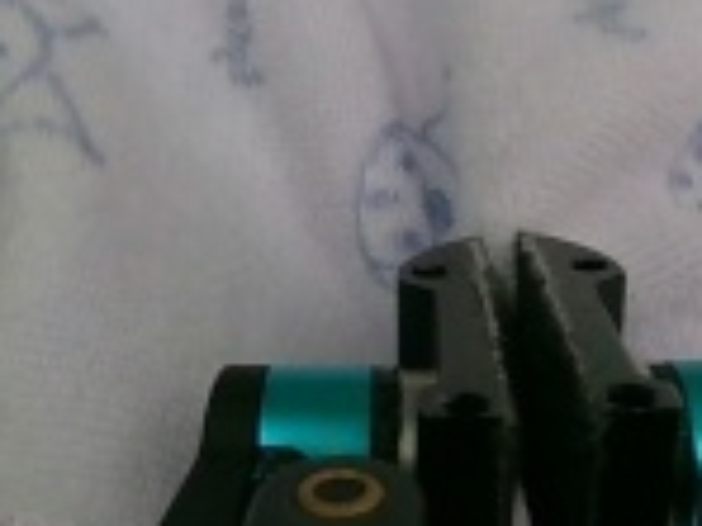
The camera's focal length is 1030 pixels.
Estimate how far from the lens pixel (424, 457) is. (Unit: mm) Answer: Along the camera's viewing axis, pixel (424, 457) is 82 millimetres out.
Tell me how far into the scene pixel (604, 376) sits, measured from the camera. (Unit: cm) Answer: From the lens, pixel (604, 376) is about 8.3 centimetres away.
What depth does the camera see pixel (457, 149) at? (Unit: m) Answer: Pixel (457, 149) sits 0.148 metres from the camera.
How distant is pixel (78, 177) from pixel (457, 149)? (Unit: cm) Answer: In the real scene, pixel (457, 149) and pixel (78, 177) are separated by 5.3 centimetres, point to point.
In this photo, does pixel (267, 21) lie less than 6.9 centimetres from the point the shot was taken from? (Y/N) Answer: N.
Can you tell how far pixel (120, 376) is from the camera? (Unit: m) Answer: The distance between the lens and pixel (120, 376) is 0.129 metres.
